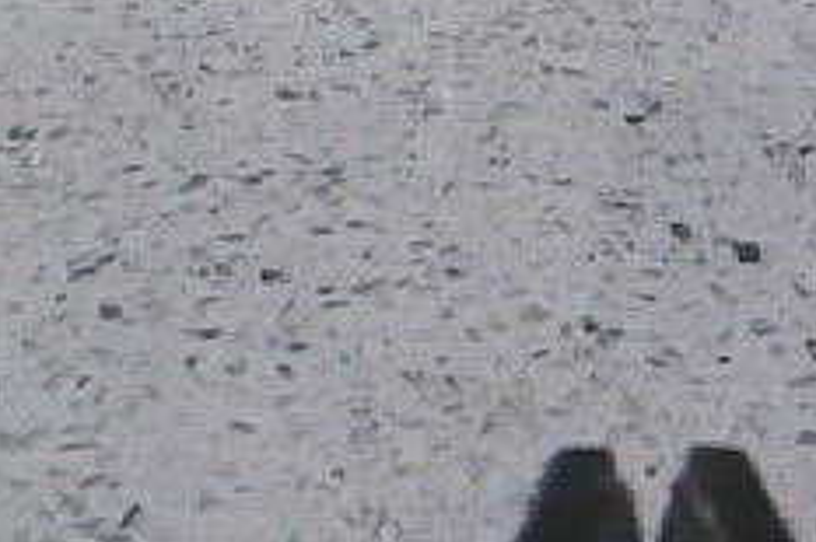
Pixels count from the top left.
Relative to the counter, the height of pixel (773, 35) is 0 mm.
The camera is 136 mm above the counter.
